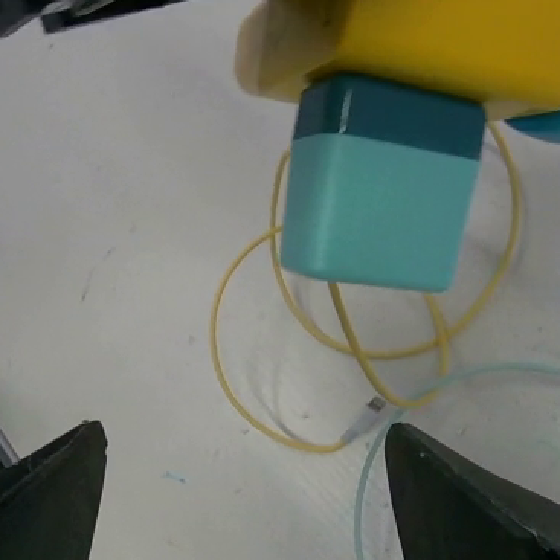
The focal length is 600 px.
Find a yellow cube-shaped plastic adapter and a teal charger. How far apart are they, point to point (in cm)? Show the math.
Yellow cube-shaped plastic adapter: pixel (507, 51), depth ≈ 12.2 cm
Teal charger: pixel (385, 151), depth ≈ 12.9 cm
Gap in the image plane ≈ 3.0 cm
Depth gap = 12.9 - 12.2 = 0.7 cm
Distance = √(gap in the image plane² + depth gap²) = √(3.0² + 0.7²) = 3.1 cm
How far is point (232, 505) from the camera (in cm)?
32.6
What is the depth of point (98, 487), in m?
0.144
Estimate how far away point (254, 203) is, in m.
0.350
